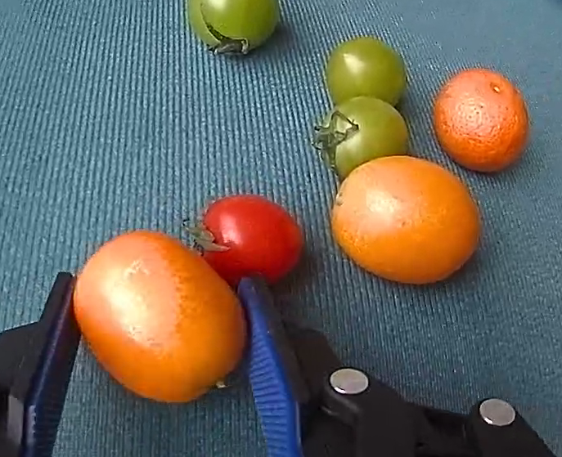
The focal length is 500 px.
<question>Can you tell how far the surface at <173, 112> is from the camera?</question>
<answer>The camera is 16.8 cm from the surface at <173, 112>.</answer>
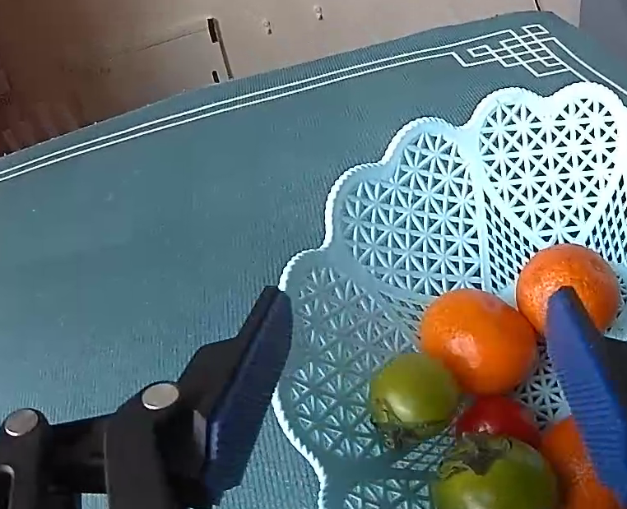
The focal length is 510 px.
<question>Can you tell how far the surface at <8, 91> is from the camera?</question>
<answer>The camera is 112.5 cm from the surface at <8, 91>.</answer>
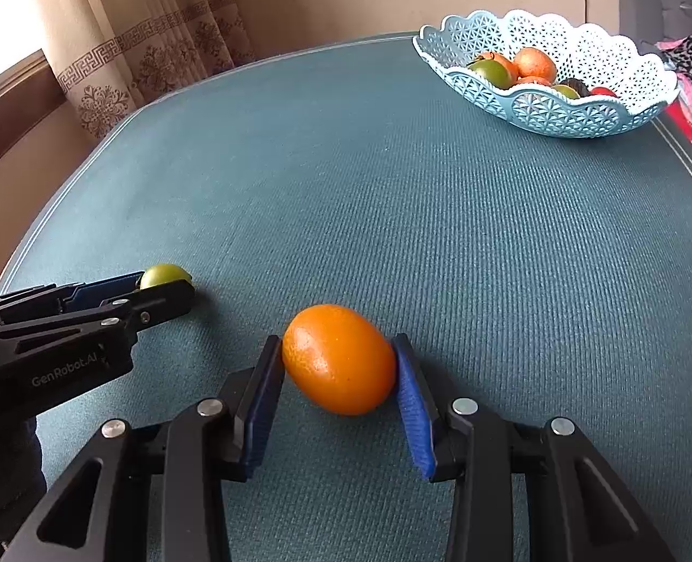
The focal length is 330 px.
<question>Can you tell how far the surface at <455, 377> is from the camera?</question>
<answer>The camera is 12.3 cm from the surface at <455, 377>.</answer>
